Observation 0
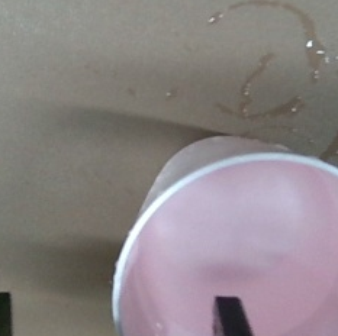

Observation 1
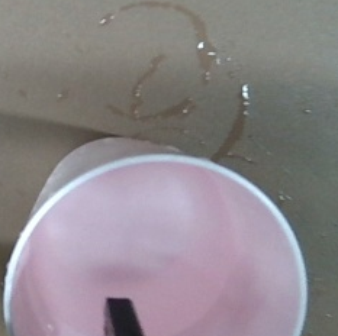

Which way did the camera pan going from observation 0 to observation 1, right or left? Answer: right
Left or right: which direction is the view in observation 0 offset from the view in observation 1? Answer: left
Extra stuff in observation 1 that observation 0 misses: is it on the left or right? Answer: right
